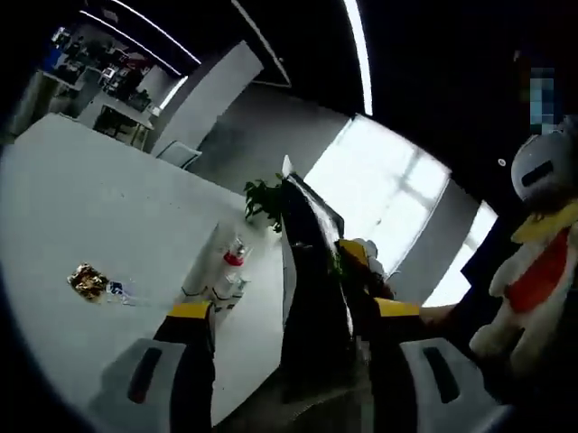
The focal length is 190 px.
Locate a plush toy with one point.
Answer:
[537, 280]

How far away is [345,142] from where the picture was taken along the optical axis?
8.801ft

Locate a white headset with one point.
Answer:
[542,167]

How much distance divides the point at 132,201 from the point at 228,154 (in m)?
3.043

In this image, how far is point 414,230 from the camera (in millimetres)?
2189

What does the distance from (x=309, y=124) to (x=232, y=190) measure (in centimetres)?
166.4

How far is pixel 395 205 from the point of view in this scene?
232.6cm

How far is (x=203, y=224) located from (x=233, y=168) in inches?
104.78

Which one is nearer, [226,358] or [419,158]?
[226,358]

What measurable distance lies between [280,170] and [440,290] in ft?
9.664

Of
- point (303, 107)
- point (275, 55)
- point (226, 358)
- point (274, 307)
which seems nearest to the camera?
point (226, 358)

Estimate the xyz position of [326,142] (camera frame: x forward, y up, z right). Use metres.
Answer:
(2.734, 1.112, 0.506)

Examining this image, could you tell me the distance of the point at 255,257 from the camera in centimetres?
74.5

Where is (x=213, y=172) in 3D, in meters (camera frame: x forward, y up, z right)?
(3.222, 0.790, -1.455)

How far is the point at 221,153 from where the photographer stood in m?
3.233

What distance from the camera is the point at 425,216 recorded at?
2.152 m

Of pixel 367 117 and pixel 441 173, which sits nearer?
pixel 441 173

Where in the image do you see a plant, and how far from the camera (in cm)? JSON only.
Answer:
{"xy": [262, 200], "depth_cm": 107.1}

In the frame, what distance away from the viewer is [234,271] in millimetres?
328

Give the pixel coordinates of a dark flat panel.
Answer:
(312, 271)

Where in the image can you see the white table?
[81, 198]

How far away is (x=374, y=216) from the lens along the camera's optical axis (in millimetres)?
2403
